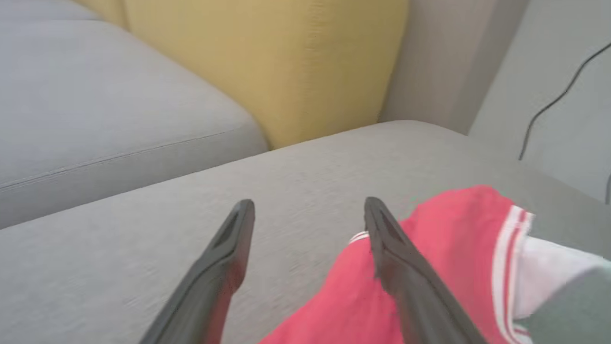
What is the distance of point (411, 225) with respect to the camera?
20.8 cm

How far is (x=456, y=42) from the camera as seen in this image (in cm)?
61.0

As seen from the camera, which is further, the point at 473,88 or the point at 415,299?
the point at 473,88

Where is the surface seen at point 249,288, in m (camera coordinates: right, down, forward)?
(-0.041, 0.085, 0.204)

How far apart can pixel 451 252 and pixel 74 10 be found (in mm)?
1846

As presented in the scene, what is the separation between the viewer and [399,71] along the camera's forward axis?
2.338 ft

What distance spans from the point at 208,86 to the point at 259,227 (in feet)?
1.720

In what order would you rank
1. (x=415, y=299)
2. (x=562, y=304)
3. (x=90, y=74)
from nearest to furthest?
(x=415, y=299) < (x=562, y=304) < (x=90, y=74)

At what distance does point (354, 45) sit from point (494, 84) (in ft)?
1.617

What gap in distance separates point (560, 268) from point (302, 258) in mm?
181

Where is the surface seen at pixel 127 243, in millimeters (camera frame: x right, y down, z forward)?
(-147, 59, 230)

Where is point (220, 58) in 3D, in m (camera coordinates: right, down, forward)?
(-0.209, -0.280, 0.703)

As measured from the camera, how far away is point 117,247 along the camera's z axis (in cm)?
22.6

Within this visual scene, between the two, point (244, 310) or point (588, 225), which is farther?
point (588, 225)

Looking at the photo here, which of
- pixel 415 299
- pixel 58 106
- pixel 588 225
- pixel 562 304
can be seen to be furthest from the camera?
pixel 58 106

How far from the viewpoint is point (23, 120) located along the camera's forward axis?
0.406m

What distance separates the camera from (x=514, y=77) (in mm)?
745

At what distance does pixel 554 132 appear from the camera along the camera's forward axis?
70.3 centimetres

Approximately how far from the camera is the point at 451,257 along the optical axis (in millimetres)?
173

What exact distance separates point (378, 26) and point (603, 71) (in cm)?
53.3

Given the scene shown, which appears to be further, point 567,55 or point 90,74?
point 567,55

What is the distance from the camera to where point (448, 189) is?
1.180 ft

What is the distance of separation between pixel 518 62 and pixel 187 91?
82.4cm
